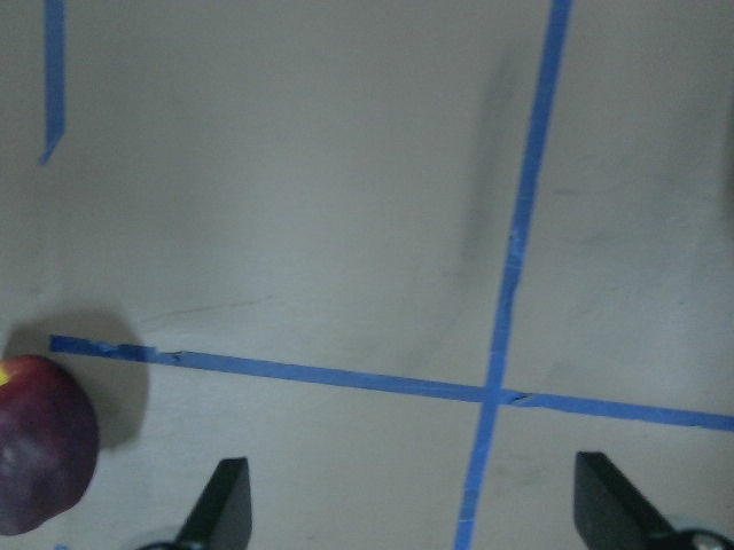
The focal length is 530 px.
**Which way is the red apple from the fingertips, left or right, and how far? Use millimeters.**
169 mm left

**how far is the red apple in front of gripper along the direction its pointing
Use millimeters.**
97 mm

